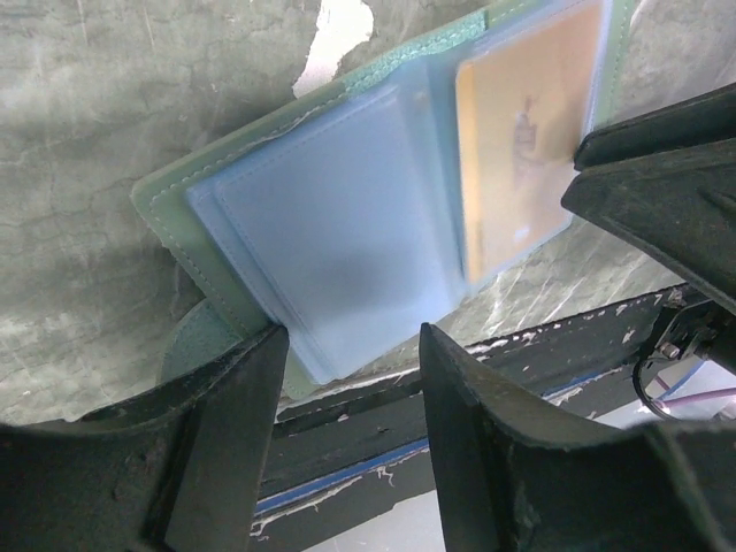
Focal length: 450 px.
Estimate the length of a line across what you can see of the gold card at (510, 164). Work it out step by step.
Physical size: about 8.5 cm
Endpoints: (494, 268), (532, 29)
Apparent size = sqrt((532 - 494)^2 + (268 - 29)^2) = 242 px
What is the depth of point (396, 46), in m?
0.120
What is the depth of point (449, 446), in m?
0.091
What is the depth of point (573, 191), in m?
0.140
